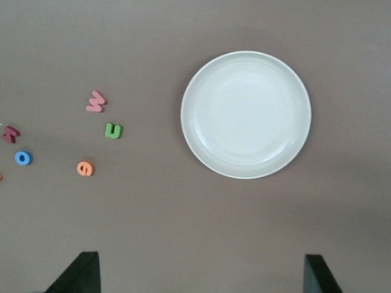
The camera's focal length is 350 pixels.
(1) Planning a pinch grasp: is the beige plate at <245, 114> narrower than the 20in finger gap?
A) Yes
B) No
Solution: A
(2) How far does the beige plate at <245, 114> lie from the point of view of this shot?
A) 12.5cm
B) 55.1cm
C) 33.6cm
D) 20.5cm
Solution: B
